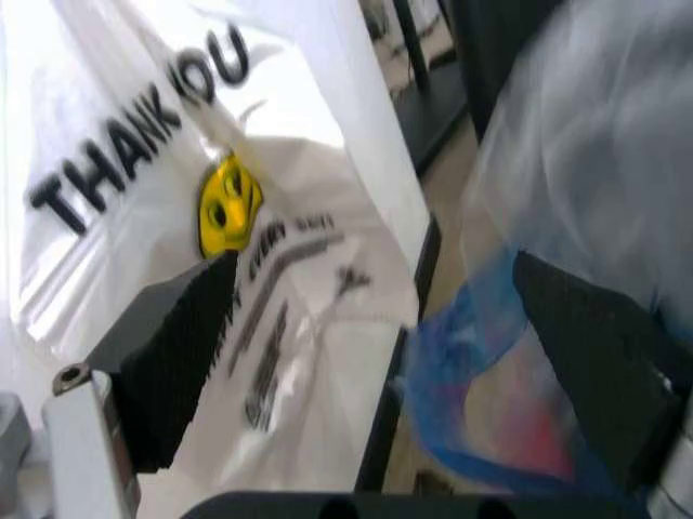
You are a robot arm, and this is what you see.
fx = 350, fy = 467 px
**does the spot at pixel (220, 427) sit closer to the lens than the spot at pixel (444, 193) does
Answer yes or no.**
yes

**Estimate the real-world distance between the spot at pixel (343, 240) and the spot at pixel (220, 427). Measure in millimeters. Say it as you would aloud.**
one hundred seventy millimetres

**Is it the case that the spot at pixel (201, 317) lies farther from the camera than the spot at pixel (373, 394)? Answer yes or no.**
no

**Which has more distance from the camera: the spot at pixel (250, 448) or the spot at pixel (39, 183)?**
the spot at pixel (250, 448)

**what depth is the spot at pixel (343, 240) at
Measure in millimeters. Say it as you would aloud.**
three hundred forty-five millimetres

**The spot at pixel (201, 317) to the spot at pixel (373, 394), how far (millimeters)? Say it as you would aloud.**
four hundred fifty-three millimetres

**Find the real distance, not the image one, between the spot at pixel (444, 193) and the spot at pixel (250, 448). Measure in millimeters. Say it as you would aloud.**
seven hundred eighty millimetres

